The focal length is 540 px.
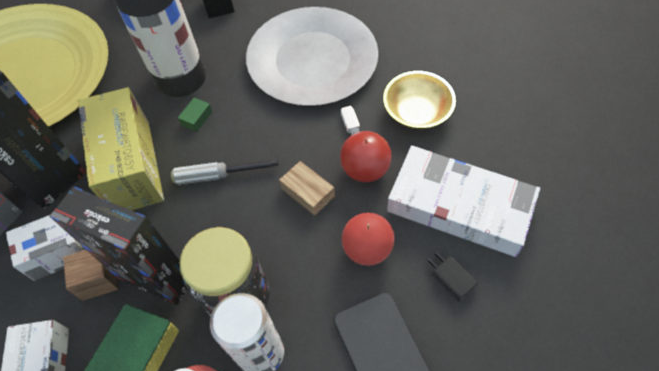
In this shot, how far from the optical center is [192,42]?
2.544 feet

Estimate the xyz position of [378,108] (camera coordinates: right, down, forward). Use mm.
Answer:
(72, -112, 791)

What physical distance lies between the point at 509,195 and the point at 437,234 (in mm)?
102

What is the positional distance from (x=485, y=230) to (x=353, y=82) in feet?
0.992

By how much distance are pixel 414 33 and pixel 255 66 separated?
0.844ft

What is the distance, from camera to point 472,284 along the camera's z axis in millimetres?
627

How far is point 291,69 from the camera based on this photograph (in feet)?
2.732

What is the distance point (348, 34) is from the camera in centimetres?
85.7

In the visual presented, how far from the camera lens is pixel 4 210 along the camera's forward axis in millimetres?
705

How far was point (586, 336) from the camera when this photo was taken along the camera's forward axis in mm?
605

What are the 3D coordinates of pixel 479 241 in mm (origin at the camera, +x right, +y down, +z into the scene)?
(189, 70, 666)

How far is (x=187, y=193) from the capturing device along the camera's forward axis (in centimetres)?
73.4

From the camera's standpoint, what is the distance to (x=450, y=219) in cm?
65.2

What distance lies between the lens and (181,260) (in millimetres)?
555

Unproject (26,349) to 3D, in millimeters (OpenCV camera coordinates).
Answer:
(-327, 178, 598)
